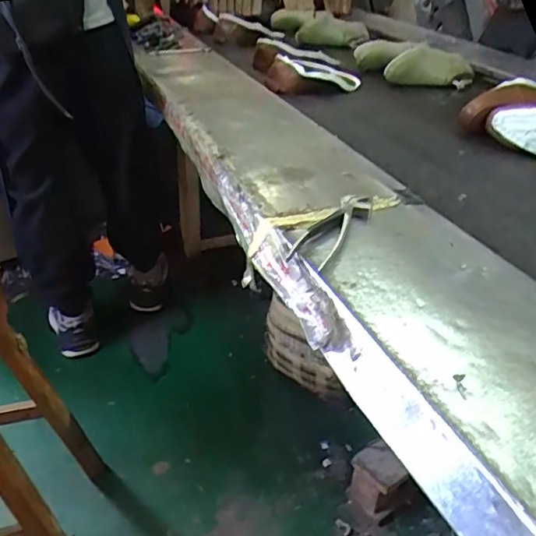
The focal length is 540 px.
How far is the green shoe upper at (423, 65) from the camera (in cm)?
140.1
